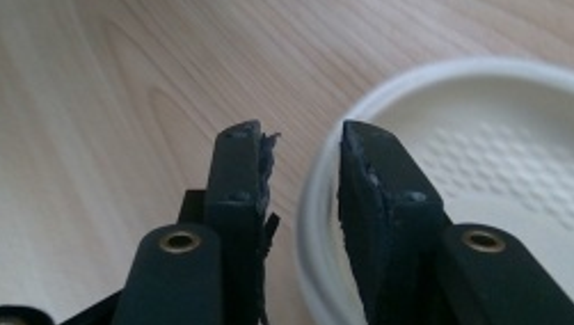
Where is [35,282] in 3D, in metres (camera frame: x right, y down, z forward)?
(-0.092, 0.044, 0.179)

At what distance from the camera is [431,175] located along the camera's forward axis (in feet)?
0.501

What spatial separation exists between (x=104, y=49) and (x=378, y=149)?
164 millimetres

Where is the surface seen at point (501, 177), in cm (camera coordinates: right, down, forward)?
(6.3, 0.4, 15.0)

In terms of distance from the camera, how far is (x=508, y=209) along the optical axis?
14.7cm

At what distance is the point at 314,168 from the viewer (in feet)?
0.534

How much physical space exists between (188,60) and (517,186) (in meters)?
0.127

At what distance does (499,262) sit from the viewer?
2.53 inches

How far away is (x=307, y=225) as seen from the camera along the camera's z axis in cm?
14.9

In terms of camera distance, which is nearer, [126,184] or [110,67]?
[126,184]

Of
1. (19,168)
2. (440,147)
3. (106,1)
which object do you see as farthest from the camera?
(106,1)

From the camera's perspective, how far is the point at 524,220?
0.475ft

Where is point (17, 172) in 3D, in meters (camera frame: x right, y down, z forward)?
(-0.112, 0.004, 0.200)

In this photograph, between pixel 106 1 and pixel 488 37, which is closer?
pixel 488 37

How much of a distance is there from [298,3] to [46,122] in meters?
0.117

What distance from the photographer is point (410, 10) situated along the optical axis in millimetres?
179

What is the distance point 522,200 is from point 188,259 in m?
0.113

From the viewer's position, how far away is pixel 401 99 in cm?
15.7

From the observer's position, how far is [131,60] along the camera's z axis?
8.09 inches

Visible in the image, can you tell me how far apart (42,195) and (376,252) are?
15.9cm

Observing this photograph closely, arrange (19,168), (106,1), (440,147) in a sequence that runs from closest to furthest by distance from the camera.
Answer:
(440,147) < (19,168) < (106,1)

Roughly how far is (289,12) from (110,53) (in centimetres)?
8.0

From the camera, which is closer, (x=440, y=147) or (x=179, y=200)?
(x=440, y=147)
